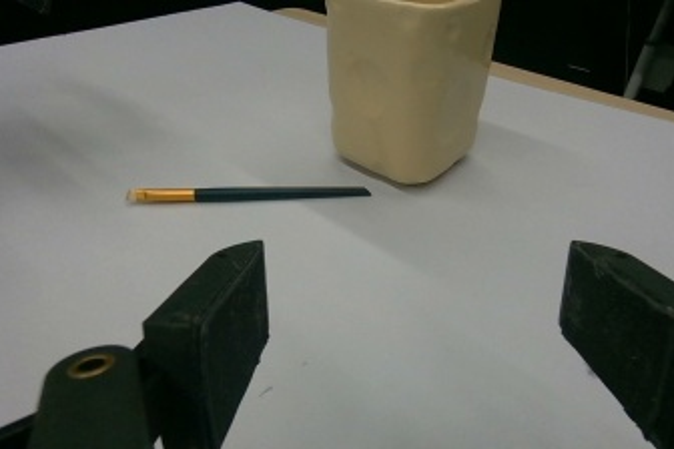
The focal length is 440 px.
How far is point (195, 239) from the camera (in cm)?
24.5
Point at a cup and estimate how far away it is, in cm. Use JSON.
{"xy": [408, 45], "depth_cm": 22.4}
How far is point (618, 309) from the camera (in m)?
0.081
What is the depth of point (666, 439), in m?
0.072
